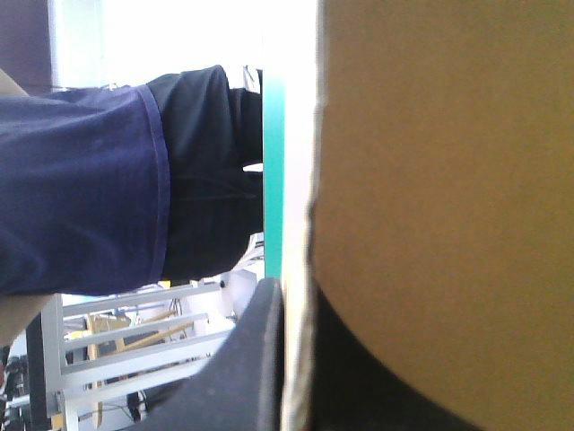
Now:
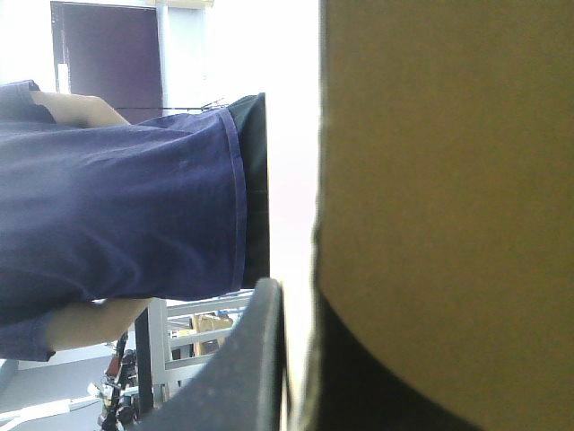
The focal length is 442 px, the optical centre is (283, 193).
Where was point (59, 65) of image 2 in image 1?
out of view
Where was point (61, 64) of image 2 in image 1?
out of view
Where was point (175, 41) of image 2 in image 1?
[69, 16]
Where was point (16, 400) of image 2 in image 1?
out of view
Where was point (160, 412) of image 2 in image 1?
on the gripper
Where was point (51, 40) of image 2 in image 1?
out of view
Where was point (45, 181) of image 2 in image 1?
out of view
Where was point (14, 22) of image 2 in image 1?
out of view
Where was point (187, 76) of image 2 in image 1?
[83, 56]
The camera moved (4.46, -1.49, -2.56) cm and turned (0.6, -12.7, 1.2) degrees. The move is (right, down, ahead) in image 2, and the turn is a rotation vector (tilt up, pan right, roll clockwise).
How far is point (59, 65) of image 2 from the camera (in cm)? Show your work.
Same point in image 1: out of view, so can't triangulate
Depth ≈ 462.8 cm
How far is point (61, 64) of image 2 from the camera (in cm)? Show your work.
Same point in image 1: out of view, so can't triangulate
Depth ≈ 463.2 cm
